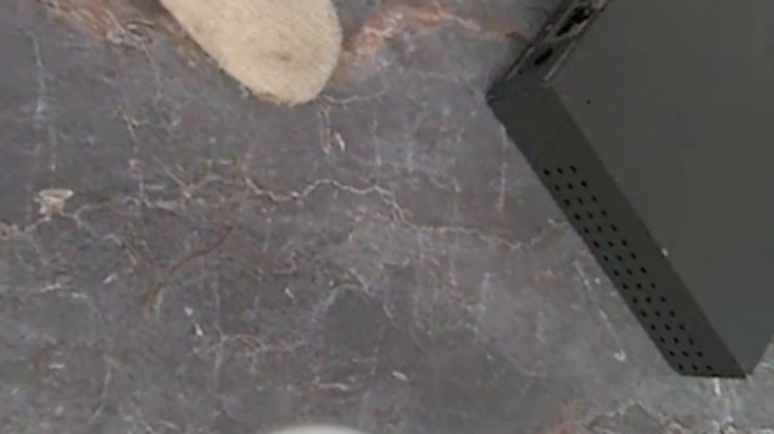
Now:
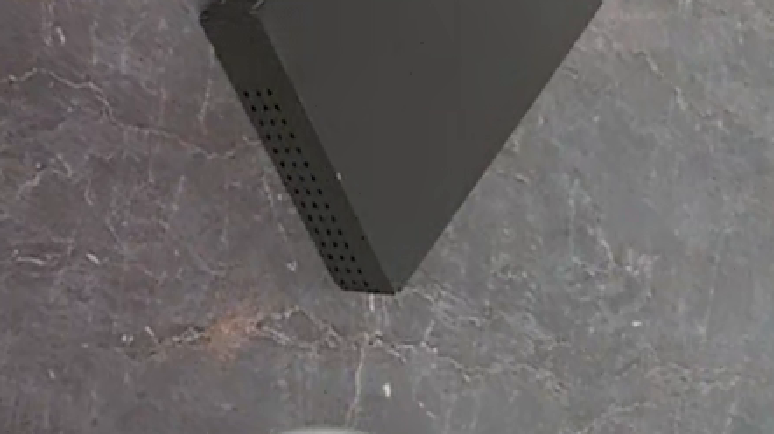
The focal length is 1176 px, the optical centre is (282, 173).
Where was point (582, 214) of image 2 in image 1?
out of view
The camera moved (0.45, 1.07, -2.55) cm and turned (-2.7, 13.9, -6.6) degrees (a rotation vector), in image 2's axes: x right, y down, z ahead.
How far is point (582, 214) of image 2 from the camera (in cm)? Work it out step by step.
Same point in image 1: out of view, so can't triangulate
Depth ~ 49.3 cm
